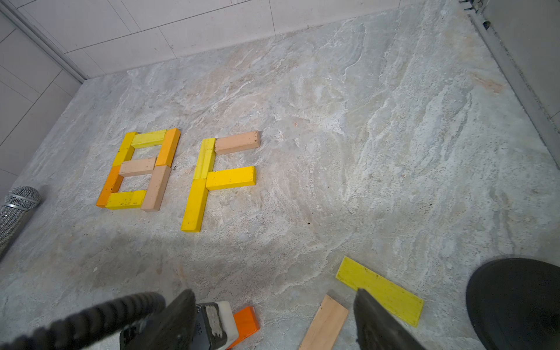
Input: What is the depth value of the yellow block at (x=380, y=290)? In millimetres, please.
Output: Roughly 229mm.
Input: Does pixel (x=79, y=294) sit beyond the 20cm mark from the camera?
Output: Yes.
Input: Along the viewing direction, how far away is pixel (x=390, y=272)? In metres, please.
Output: Roughly 0.244m.
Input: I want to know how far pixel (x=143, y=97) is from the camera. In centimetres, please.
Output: Roughly 55.7cm.
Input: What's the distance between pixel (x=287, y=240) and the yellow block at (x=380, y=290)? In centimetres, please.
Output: Roughly 12.7cm.
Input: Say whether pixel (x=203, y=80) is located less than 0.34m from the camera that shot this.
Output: No.
